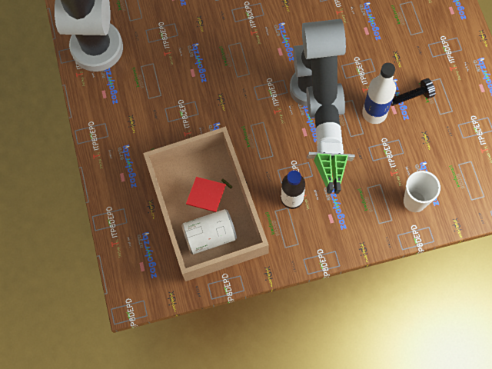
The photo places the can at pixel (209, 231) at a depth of 1.8 metres.
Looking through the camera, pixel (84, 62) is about 2.0 metres away.
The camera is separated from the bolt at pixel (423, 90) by 1.9 metres.
